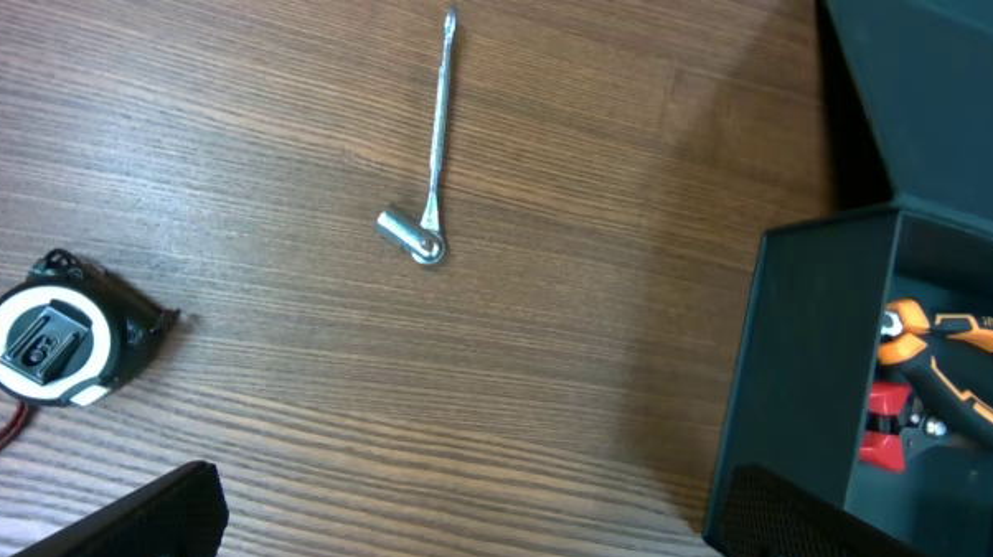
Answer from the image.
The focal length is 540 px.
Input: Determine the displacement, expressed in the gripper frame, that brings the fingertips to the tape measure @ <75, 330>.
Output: 16.1 cm left, 3.3 cm down, 11.4 cm forward.
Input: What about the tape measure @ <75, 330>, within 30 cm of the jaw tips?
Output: Yep.
